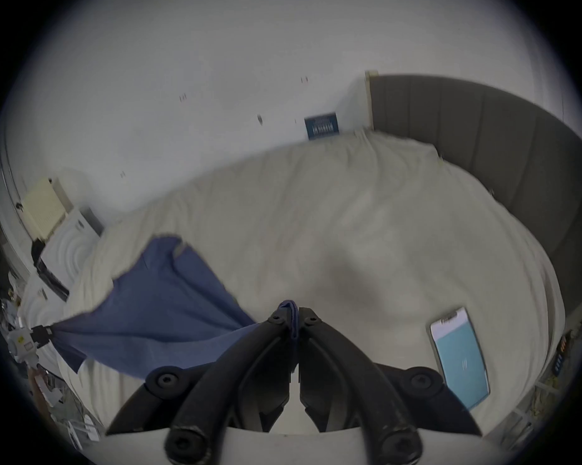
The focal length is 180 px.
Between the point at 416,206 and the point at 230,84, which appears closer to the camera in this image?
the point at 416,206

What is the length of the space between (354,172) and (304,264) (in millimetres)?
317

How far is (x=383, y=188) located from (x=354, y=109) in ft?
2.373

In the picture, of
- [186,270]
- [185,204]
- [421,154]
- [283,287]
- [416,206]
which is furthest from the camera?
[185,204]

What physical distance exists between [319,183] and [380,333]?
0.386 meters

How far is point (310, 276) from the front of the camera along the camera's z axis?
11.27 inches

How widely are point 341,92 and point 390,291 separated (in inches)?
38.33

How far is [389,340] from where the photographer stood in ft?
0.612

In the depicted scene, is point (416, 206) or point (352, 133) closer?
point (416, 206)

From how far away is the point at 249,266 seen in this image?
331mm

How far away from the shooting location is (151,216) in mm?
675

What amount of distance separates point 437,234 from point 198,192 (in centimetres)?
80.8

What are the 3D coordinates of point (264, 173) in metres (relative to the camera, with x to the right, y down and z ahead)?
(-0.096, -0.217, 0.630)

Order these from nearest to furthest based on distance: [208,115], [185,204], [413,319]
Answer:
[413,319], [185,204], [208,115]

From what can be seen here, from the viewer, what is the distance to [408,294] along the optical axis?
0.716ft

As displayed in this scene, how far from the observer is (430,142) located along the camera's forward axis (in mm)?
418

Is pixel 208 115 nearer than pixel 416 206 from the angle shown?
No

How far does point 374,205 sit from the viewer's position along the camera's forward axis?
35.0 cm

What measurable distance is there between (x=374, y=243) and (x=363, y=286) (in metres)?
0.084

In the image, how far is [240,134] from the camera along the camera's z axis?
2.710ft

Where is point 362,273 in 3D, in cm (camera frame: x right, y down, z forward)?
(11.3, 6.6, 26.4)

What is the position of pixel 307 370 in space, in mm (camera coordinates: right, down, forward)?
(9, 76, 78)

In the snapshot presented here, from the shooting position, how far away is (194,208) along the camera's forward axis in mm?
583
